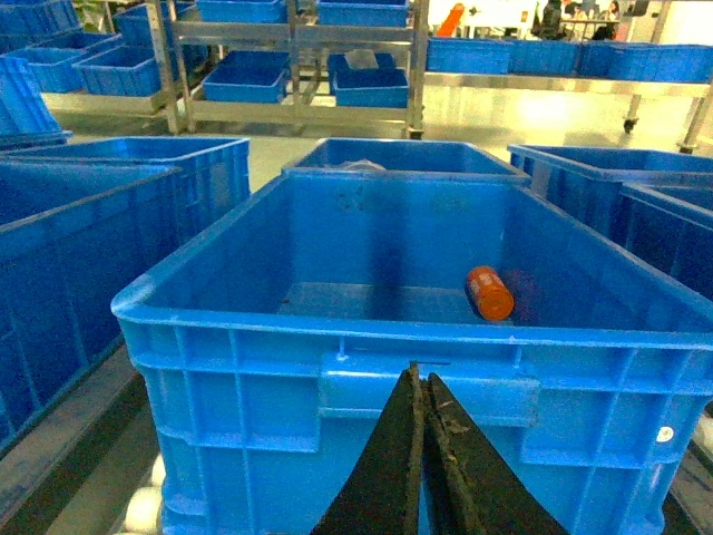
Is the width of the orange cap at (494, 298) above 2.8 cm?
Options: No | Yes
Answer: Yes
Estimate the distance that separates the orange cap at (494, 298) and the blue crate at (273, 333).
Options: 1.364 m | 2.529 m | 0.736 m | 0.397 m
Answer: 0.397 m
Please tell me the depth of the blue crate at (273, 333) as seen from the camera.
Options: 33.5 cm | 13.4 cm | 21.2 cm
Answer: 21.2 cm
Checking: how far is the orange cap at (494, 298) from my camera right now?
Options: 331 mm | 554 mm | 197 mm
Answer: 554 mm
